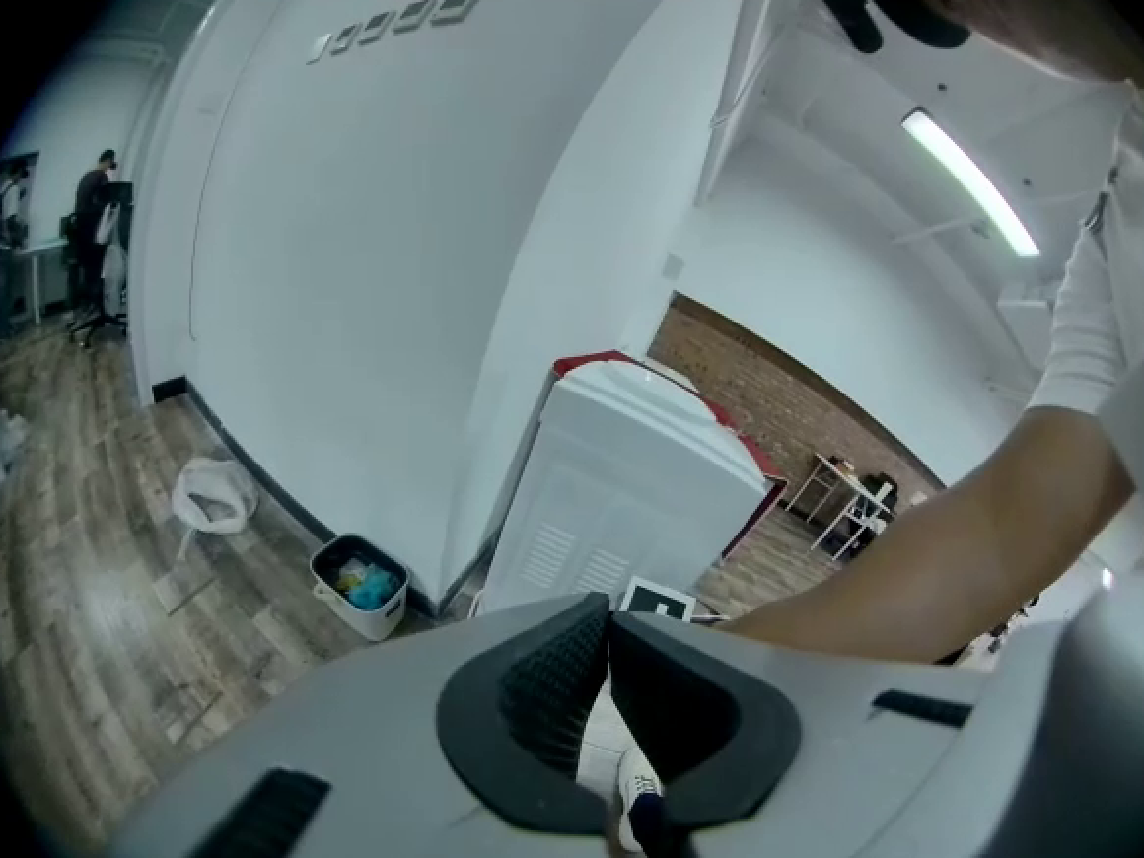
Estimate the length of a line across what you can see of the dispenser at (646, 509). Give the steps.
Physical span ≈ 29.0 cm
Endpoints: (520, 473), (742, 537)
Span in pixels = √((742 - 520)² + (537 - 473)²) = 231 px
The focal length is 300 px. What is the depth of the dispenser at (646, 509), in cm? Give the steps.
Depth = focal length · physical span / span in pixels = 300 · 29.0 / 231 = 37.7 cm
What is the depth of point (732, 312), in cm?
233.4
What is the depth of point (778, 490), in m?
0.872
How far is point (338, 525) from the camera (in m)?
0.713
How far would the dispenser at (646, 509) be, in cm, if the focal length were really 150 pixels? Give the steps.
Depth = focal length · physical span / span in pixels = 150 · 29.0 / 231 = 18.8 cm
